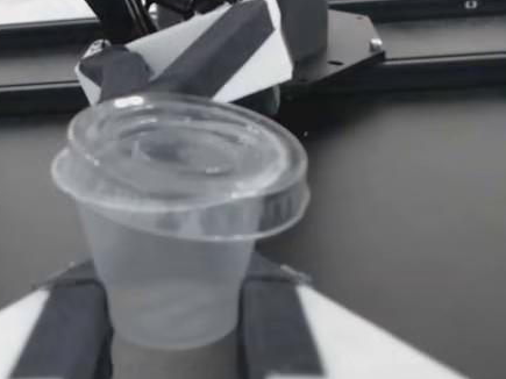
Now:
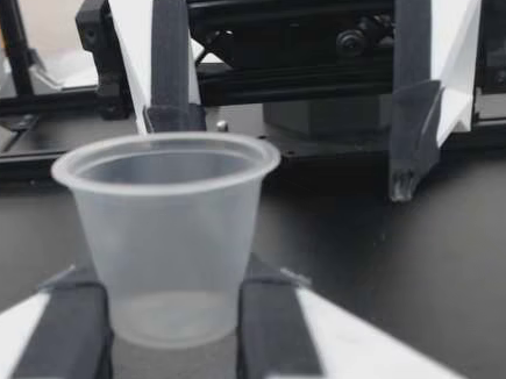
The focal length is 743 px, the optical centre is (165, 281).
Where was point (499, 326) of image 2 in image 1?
[396, 266]
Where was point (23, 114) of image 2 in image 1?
out of view
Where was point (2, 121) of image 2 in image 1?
out of view
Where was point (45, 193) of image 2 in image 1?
out of view
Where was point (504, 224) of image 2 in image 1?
[406, 163]
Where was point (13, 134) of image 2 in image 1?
out of view
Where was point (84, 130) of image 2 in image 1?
out of view
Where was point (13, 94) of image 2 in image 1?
out of view
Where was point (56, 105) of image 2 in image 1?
out of view
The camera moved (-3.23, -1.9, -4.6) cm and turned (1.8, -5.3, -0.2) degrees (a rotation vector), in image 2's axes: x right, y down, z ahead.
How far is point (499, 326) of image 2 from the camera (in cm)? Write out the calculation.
In image 1: (396, 266)
Lens distortion: small
Corrected for the turn = (396, 266) rotated by (-1.8, 5.3, 0.2) degrees = (474, 290)
Shift in y = 290 − 326 = -36 px
Pixels from centre = 290 − 281 = 9 px
Depth = (focal length × move down − pixels from centre × move ahead) / shift = (743 × (-1.9) − 9 × (-4.6)) / (-36) = (-1411.7 − (-41.4)) / (-36) = -1370.3 / (-36) = 38.1 cm
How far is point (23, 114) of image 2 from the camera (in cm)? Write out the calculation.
In image 1: out of view, so can't triangulate
Depth ≈ 80.8 cm
